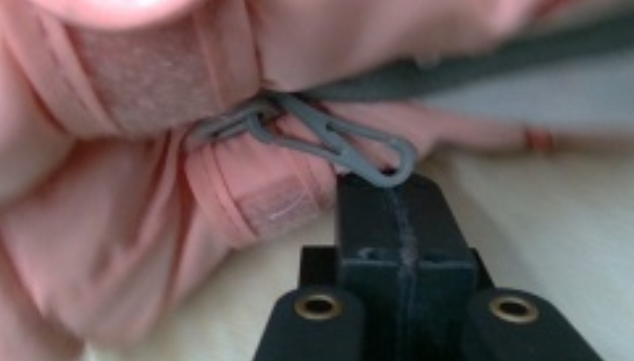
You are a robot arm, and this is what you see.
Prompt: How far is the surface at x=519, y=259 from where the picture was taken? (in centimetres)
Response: 10.8 cm

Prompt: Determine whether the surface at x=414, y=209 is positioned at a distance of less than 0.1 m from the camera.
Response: yes

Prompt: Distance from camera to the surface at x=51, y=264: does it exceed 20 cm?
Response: no

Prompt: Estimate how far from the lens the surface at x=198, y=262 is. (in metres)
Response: 0.097 m

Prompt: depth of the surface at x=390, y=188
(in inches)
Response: 3.6 in

